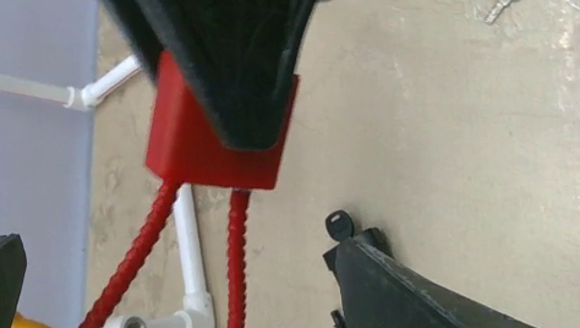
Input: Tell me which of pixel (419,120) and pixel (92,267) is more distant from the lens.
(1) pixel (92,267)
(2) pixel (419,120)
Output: (1)
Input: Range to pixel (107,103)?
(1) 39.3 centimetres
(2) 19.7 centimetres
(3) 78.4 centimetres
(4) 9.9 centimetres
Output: (3)
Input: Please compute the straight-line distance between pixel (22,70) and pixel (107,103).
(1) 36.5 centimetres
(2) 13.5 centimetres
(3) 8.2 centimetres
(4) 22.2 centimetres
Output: (2)
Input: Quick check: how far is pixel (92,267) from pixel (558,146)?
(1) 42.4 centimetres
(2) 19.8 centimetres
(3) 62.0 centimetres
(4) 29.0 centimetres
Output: (3)
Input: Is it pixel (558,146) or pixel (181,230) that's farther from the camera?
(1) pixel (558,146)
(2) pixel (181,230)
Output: (2)
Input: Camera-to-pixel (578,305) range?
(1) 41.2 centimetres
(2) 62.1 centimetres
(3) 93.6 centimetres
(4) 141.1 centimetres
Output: (1)
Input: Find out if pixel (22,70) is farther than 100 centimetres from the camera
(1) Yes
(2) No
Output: (2)
